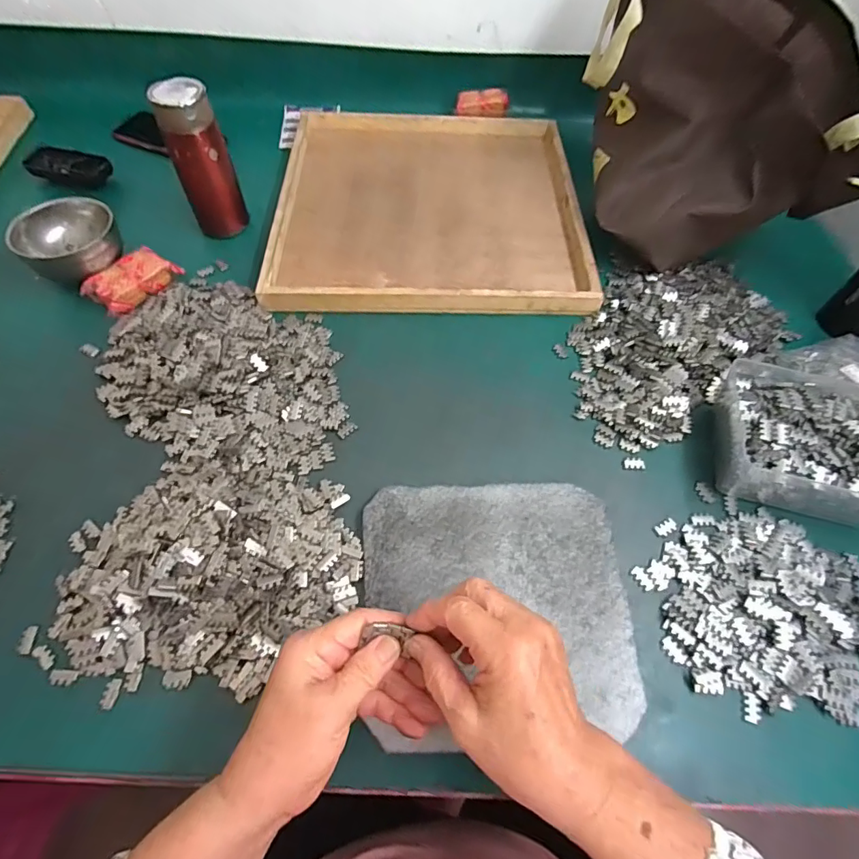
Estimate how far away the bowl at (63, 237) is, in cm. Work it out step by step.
Edge pixels: (4, 242), (121, 242)
Actual size: about 13.9 cm
Size in pixels = 121 - 4 = 117 px
Focal length: about 480 px
Depth = focal length * actual size / size in pixels = 480 * 13.9 / 117 = 57.0 cm
